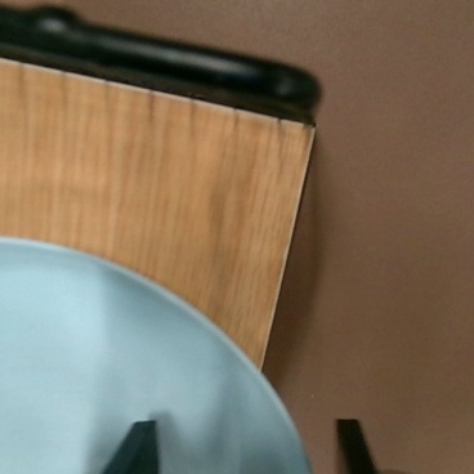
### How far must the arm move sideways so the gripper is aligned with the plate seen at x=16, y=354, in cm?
7.3 cm left

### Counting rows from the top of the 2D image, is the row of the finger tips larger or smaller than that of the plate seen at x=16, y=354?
larger

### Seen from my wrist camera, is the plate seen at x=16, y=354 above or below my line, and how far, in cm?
3.0 cm up

